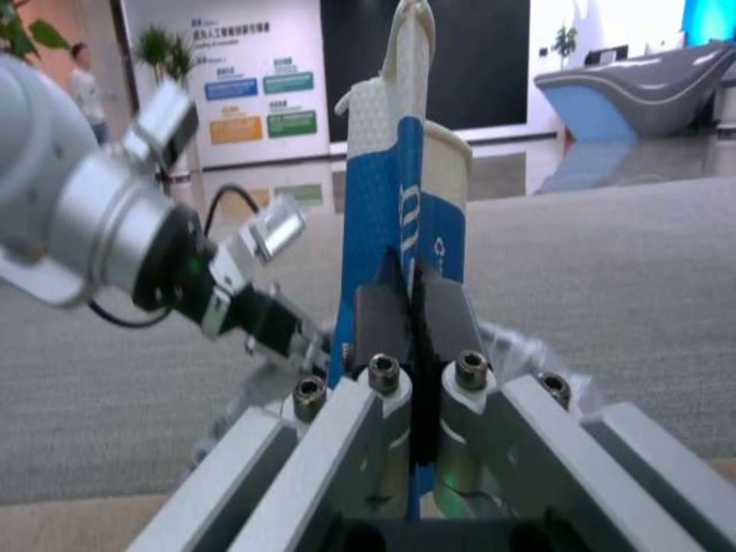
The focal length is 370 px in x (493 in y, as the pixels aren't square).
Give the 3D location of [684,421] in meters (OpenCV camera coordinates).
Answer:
(0.606, 0.215, 0.708)

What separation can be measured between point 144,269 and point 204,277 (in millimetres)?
34

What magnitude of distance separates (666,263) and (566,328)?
2.284 feet

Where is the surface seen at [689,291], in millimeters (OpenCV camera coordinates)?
(1029, 47, 1183)

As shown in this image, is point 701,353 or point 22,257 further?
point 701,353

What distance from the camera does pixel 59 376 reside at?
1084 millimetres

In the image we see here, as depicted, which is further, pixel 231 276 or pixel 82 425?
pixel 82 425

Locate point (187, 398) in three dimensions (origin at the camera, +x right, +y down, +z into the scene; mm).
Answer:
(-467, 242, 951)

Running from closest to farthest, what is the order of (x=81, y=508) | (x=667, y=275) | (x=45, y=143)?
(x=45, y=143) → (x=81, y=508) → (x=667, y=275)

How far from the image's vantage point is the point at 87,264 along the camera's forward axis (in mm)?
217

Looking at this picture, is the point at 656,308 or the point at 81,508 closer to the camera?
the point at 81,508

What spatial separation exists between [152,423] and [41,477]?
207mm

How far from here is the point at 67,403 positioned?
0.973 meters

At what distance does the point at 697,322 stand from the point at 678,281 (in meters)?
0.285

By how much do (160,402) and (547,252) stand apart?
1.488 meters

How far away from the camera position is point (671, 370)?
2.776 feet

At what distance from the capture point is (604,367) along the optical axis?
0.874 metres

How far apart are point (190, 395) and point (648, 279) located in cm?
150.6

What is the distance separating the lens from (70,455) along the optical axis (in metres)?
0.811

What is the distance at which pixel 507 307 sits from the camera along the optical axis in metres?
1.188

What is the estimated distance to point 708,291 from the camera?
3.844 ft

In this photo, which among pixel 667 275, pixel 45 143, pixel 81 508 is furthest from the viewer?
pixel 667 275

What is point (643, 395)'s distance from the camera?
0.779 m
